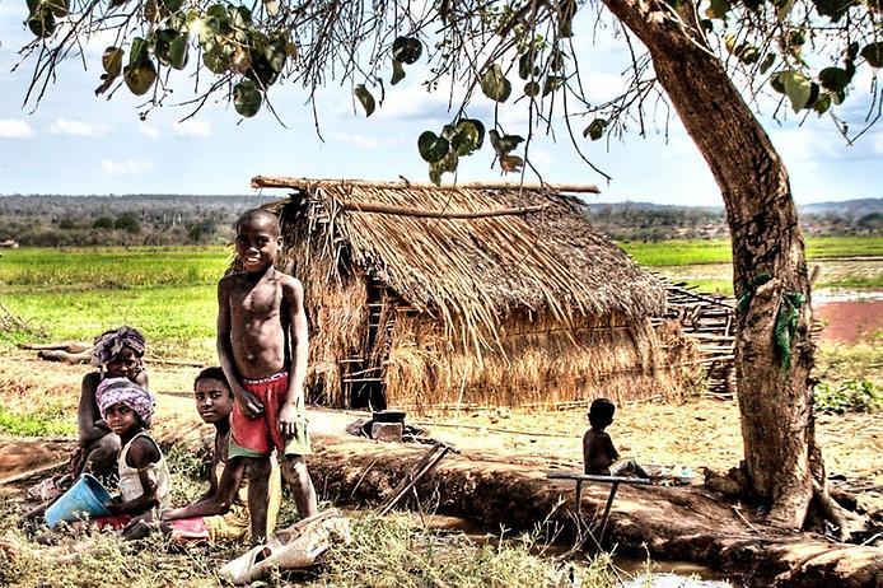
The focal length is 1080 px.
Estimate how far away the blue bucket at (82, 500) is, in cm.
565.2
